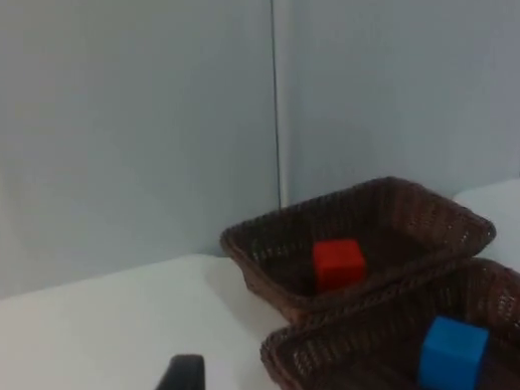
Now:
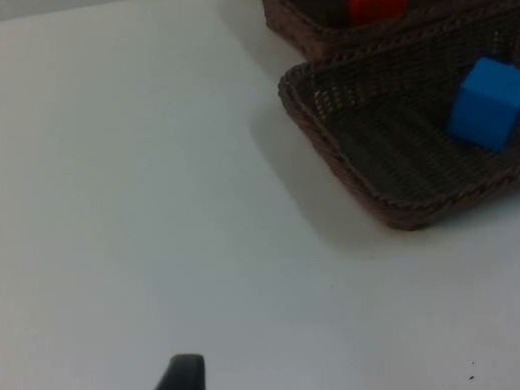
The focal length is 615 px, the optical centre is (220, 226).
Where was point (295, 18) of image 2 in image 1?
[270, 288]
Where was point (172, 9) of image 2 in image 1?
[162, 276]
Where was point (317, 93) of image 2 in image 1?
[296, 354]
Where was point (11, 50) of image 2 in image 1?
[16, 324]
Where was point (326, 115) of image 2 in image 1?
[306, 373]
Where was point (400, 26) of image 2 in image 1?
[362, 291]
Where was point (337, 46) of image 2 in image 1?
[309, 311]
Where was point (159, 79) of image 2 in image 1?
[151, 344]
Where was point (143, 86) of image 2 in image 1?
[137, 352]
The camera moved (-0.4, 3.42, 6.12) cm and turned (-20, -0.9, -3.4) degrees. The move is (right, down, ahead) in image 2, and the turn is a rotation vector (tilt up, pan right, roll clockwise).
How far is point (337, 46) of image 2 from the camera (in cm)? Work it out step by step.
Same point in image 1: (309, 311)
Lens distortion: small
Corrected for the turn = (309, 311) rotated by (20, 0.9, 3.4) degrees = (321, 99)
Shift in y = 99 - 46 = 53 px
Pixels from centre = 99 - 226 = -127 px
Depth = (focal length * move down - pixels from centre * move ahead) / shift = (615 * 3.42 - (-127) * 6.12) / 53 = (2103.3 - (-777.24)) / 53 = 2880.54 / 53 = 54.3 cm
